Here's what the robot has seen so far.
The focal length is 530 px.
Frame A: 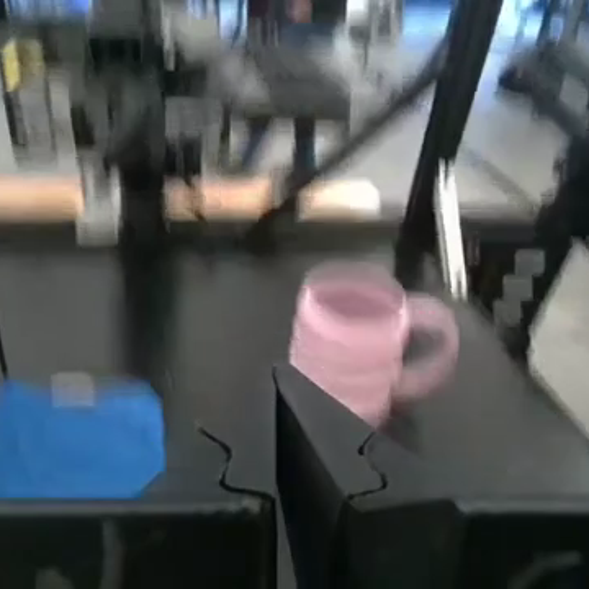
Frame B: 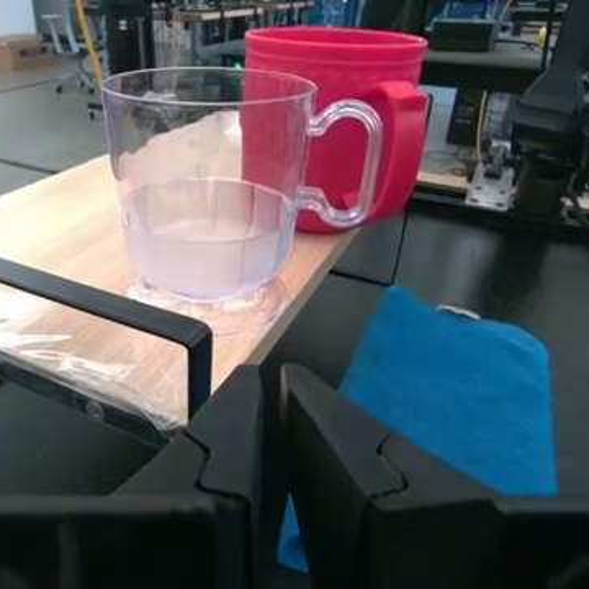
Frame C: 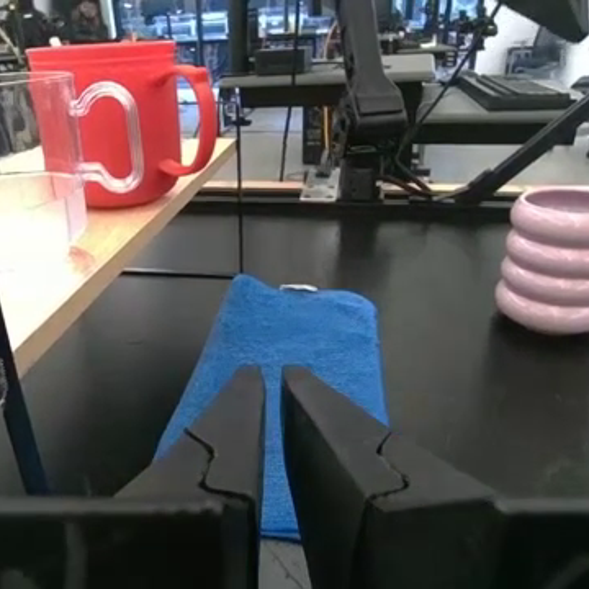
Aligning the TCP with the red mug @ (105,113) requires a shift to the left.
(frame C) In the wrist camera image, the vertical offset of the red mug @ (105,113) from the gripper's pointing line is 2 in up.
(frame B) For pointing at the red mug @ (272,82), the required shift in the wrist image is up.
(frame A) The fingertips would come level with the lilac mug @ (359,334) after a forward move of 10 in.
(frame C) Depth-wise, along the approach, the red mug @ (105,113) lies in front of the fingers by 6 in.
